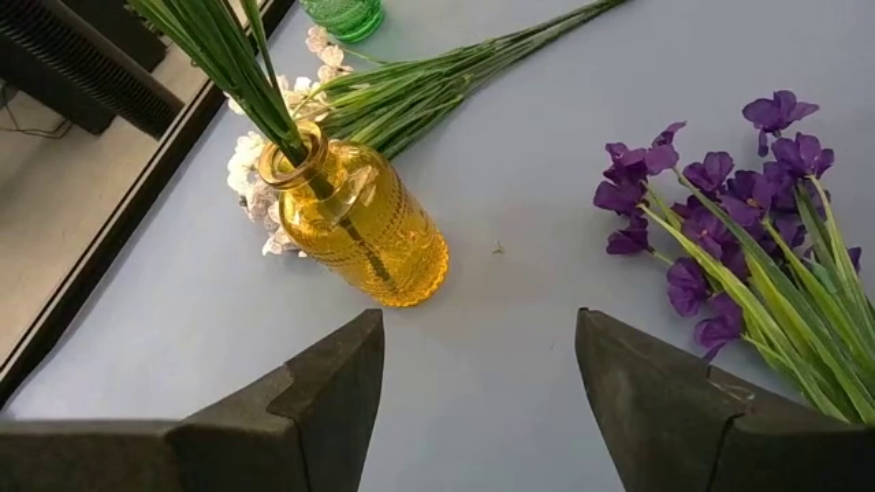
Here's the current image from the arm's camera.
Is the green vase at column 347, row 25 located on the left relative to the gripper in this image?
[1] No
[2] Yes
[2] Yes
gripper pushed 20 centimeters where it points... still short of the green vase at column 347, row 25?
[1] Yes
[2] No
[1] Yes
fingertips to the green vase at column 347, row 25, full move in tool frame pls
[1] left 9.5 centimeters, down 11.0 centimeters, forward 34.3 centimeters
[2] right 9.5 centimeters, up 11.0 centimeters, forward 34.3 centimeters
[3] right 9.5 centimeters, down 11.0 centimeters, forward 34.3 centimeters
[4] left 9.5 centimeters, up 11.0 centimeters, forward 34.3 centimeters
[4] left 9.5 centimeters, up 11.0 centimeters, forward 34.3 centimeters
